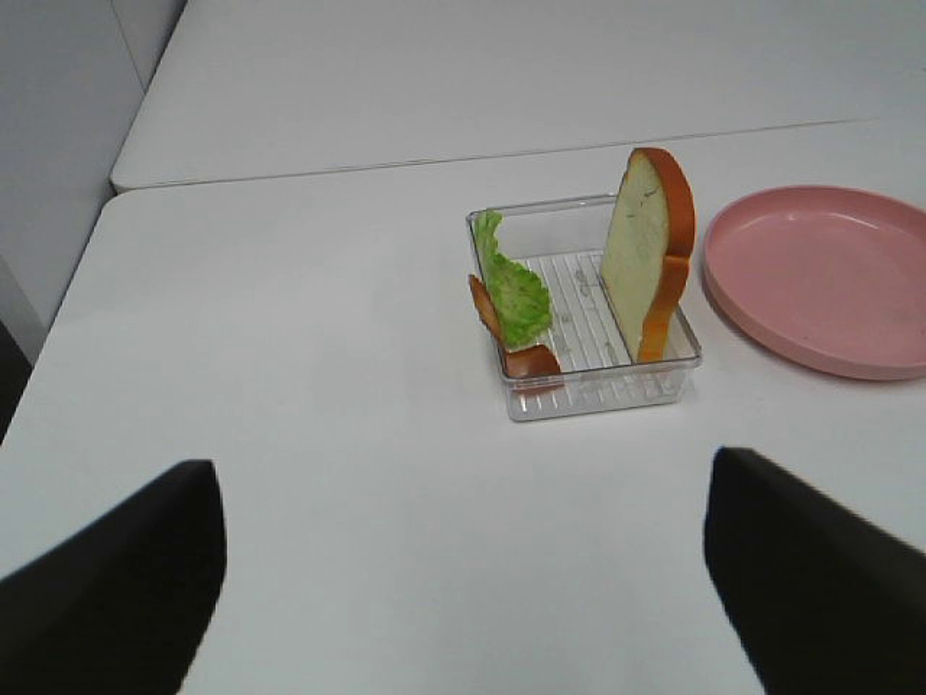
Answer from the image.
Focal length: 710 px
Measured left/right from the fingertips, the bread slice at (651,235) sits 0.13 m right.
